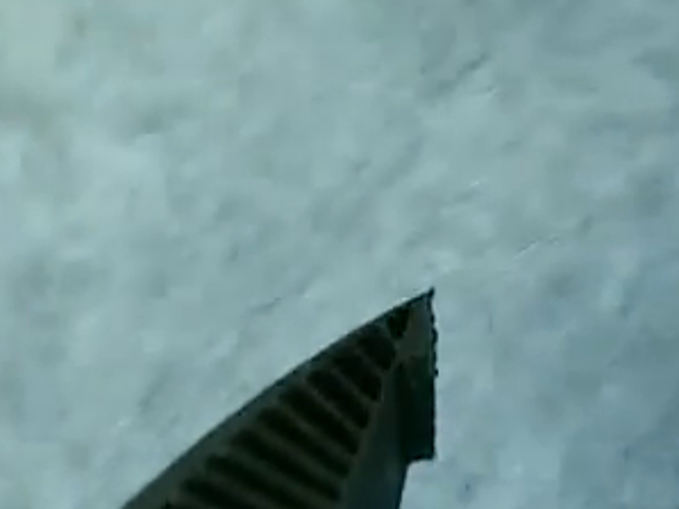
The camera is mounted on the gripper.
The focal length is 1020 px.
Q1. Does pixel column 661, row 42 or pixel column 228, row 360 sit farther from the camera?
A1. pixel column 228, row 360

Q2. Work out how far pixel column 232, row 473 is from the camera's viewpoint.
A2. Its depth is about 10.1 centimeters.

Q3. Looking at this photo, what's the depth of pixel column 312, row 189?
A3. 18.1 centimeters, roughly.

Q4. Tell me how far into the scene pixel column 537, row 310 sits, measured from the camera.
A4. About 18.2 centimeters.

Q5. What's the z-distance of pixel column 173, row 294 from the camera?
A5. It's roughly 19.5 centimeters from the lens.

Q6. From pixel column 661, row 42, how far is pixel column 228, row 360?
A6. It's about 9.9 centimeters.

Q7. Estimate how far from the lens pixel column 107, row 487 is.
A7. Close to 21.7 centimeters.

